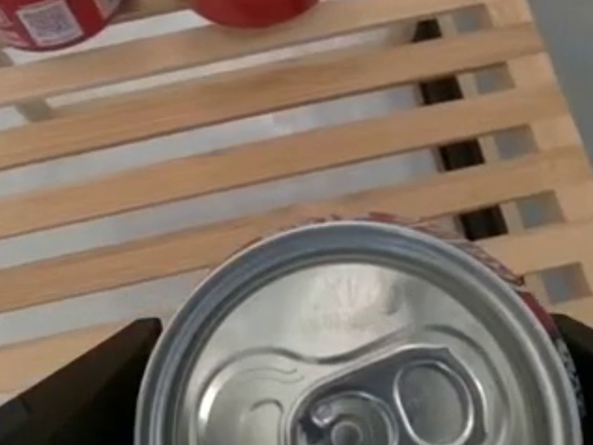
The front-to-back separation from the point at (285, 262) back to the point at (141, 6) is 16 cm.
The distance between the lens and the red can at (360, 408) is 8 cm.
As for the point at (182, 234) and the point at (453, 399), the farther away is the point at (182, 234).
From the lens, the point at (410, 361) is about 8 cm away.
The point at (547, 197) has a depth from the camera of 22 cm.
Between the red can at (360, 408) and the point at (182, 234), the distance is 15 cm.
